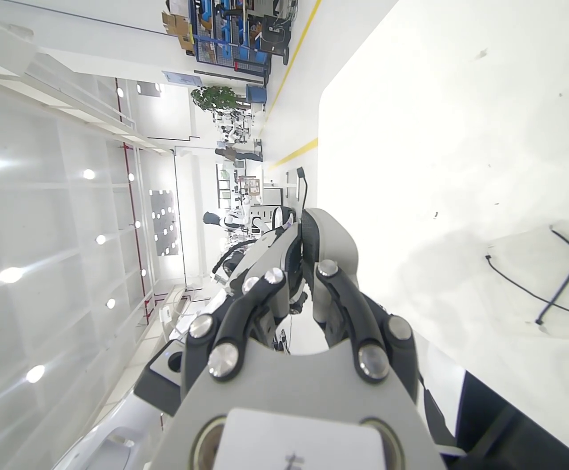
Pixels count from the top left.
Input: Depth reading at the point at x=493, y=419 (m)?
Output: 0.51
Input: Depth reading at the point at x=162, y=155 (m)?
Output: 6.54
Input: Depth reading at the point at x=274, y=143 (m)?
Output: 4.50
